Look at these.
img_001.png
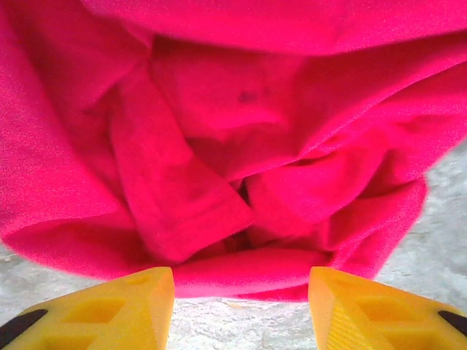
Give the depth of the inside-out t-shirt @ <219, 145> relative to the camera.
19.2 cm

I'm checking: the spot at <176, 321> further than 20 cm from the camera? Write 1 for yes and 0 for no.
1

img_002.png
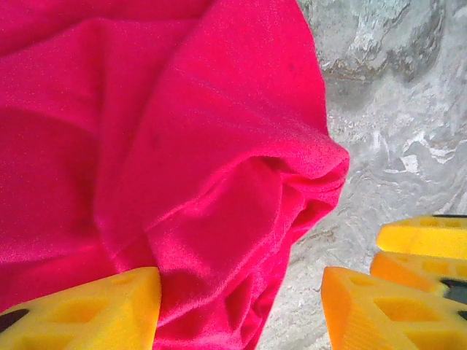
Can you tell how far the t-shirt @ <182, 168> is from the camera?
11.1 cm

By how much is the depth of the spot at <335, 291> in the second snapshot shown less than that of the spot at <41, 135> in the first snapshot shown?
4.8 cm

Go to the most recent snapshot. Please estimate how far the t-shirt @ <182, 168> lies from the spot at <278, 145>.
3.9 cm

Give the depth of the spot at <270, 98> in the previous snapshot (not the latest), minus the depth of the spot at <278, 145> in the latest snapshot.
6.5 cm

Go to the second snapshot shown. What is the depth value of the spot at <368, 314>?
6.2 cm

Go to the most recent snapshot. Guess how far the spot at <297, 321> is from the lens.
23.9 cm

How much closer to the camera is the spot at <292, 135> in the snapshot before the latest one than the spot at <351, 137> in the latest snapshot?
6.9 cm

